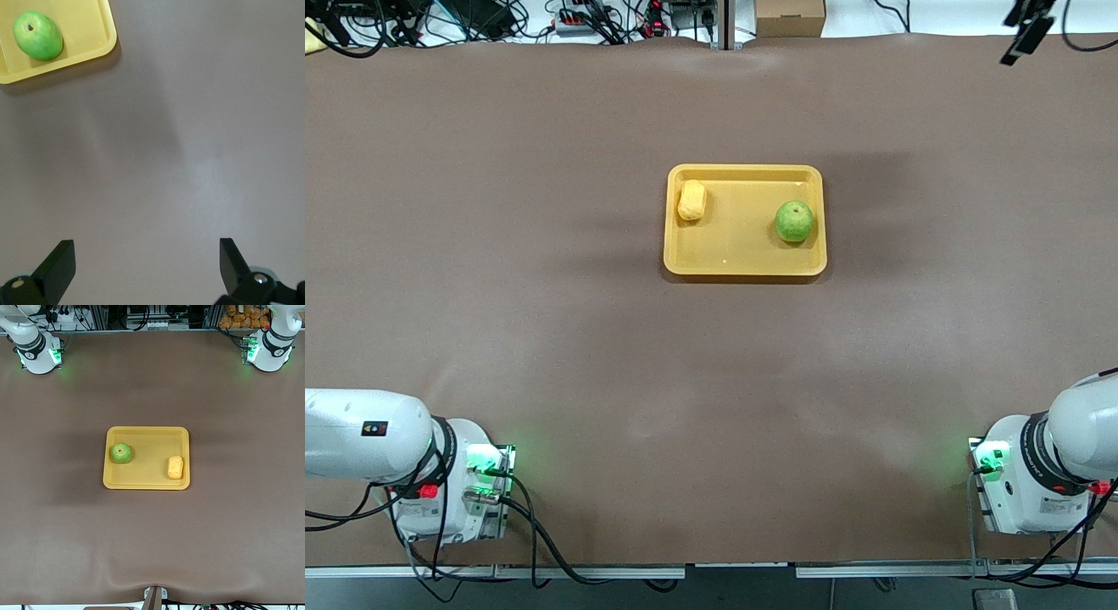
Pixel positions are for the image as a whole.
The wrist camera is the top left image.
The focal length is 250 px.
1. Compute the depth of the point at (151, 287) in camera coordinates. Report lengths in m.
0.489
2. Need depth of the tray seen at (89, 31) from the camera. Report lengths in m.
0.495
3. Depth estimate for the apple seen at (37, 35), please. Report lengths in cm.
43.6
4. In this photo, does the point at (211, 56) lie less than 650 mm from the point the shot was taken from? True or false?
true
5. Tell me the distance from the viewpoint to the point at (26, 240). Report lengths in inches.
20.3
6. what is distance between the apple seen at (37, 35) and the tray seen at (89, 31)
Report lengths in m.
0.101
